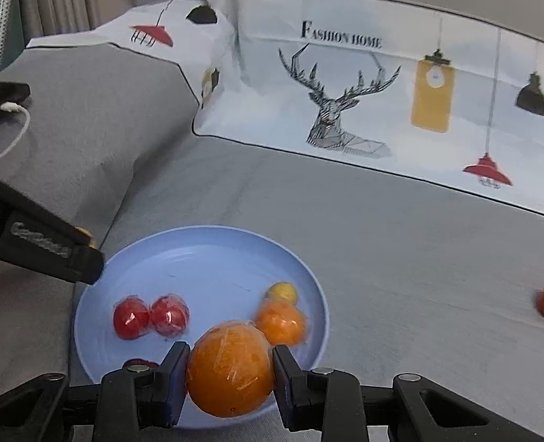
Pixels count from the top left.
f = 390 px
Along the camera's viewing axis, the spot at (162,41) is 0.503 m out.
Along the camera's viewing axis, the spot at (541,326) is 0.316 m out.
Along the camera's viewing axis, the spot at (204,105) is 0.576 m out.
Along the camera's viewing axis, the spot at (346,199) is 0.464 m out.
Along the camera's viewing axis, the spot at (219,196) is 0.456 m out.
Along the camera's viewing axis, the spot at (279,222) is 0.426 m out.
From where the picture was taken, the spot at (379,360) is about 0.292 m away.
